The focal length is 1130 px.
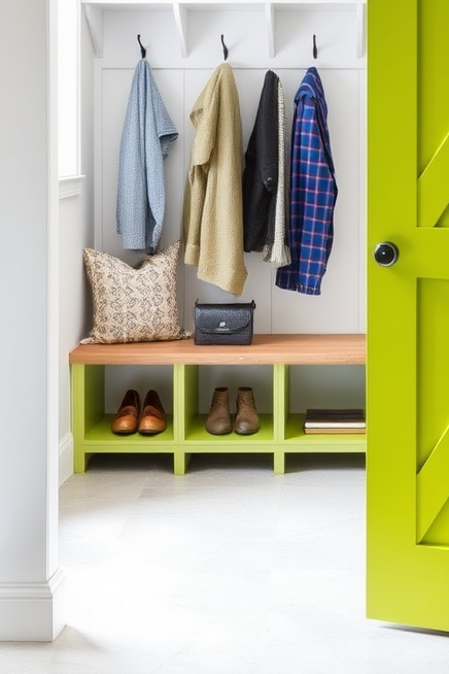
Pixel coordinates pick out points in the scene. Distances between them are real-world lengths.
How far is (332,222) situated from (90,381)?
3.80 feet

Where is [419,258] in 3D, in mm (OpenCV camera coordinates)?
(475, -191, 2726)

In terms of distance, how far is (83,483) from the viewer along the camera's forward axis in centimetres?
441

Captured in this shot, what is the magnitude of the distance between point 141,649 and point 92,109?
2.54 metres

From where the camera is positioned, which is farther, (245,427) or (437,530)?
(245,427)

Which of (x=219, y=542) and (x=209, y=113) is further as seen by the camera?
(x=209, y=113)

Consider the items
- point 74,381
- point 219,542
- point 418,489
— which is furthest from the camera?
point 74,381

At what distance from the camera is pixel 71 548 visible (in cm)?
368

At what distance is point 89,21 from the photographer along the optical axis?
15.0 feet

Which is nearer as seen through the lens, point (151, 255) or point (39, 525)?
point (39, 525)

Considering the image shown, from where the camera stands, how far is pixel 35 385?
2924 mm

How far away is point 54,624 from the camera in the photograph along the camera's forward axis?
9.83 ft

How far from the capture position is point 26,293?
9.47ft

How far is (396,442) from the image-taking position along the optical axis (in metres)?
2.81

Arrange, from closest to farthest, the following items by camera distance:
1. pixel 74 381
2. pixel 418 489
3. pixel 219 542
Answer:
pixel 418 489, pixel 219 542, pixel 74 381

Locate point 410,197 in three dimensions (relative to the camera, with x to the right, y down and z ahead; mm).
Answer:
(450, -337, 2704)

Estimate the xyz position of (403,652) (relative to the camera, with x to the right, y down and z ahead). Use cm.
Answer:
(44, 76, 282)

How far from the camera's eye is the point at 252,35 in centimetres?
469

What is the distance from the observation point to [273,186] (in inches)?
179

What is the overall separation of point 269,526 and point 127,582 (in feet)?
2.13

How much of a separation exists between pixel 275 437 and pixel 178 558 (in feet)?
3.29

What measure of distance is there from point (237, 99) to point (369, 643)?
2437 millimetres

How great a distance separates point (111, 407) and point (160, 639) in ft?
6.64
